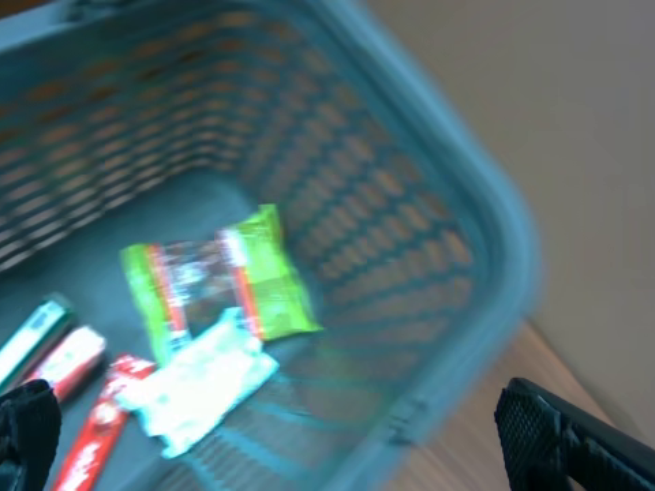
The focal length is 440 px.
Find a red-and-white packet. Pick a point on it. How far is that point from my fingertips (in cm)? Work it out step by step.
Where the fingertips would meet: at (276, 403), depth ≈ 9.5 cm
Red-and-white packet: at (130, 368), depth ≈ 41.3 cm
Forward = object depth - fingertip depth = 41.3 - 9.5 = 31.8 cm
Right of the fingertips ≈ -14.0 cm
Down from the fingertips ≈ 8.0 cm
Straight-line distance = √(forward² + right² + down²) = √(31.8² + (-14.0)² + 8.0²) = 35.7 cm
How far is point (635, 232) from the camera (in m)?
0.441
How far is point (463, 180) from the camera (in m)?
0.277
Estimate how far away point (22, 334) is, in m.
0.374
